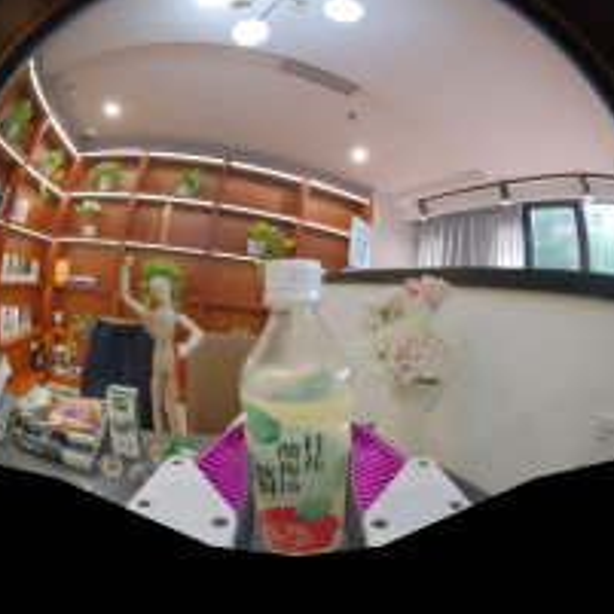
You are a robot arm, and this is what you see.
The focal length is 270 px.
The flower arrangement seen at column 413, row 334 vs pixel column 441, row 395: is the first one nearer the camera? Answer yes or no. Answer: Yes.
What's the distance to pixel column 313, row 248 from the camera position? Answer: 257.7 centimeters.
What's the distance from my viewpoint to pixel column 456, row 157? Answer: 173.8 centimeters.
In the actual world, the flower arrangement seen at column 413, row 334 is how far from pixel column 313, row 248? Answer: 230.1 centimeters.
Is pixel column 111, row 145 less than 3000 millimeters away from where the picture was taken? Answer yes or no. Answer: Yes.
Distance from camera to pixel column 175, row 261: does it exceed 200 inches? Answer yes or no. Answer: No.
